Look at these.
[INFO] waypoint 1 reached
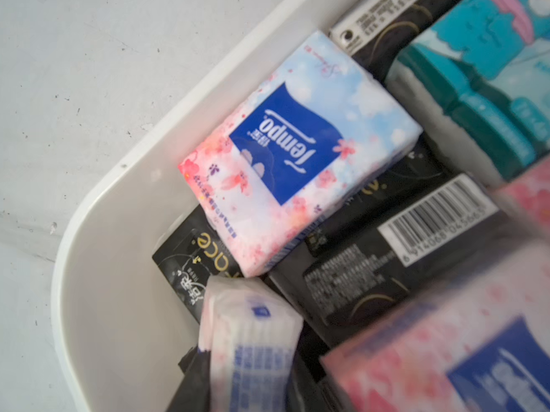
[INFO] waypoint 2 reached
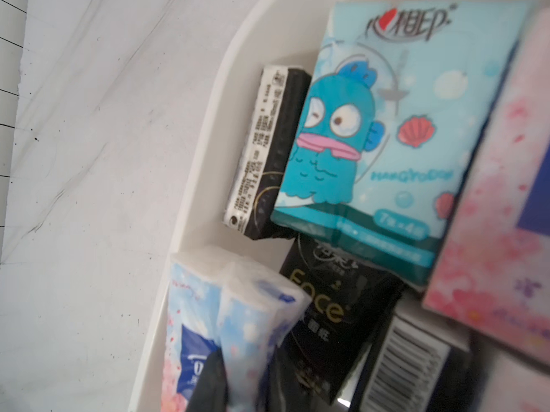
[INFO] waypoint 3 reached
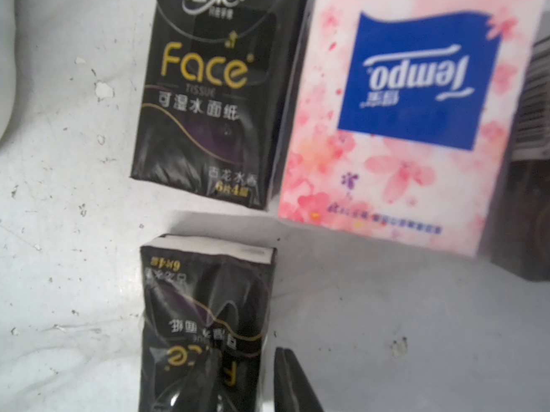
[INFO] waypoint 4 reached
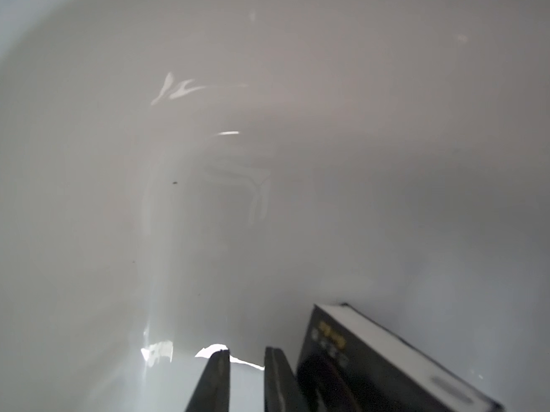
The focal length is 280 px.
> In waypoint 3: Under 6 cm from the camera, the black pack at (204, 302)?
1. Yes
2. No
2. No
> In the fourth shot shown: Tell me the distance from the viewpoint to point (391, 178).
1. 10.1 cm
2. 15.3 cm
1. 10.1 cm
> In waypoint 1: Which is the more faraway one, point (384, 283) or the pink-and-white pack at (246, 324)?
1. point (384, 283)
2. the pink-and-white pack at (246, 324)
1. point (384, 283)
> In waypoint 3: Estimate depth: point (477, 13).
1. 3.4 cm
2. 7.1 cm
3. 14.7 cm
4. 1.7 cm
2. 7.1 cm
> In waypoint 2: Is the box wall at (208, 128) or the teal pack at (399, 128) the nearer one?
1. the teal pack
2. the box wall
1. the teal pack
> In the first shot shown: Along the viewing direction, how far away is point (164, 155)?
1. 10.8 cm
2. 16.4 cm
1. 10.8 cm
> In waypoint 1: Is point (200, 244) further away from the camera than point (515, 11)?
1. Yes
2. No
1. Yes
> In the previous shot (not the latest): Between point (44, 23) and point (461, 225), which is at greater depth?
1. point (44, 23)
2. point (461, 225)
1. point (44, 23)
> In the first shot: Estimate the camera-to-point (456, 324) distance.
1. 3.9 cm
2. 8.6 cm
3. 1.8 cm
2. 8.6 cm
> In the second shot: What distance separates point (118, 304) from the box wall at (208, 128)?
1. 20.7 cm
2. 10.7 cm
1. 20.7 cm
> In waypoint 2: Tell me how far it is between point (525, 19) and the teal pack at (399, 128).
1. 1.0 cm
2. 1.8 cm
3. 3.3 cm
3. 3.3 cm
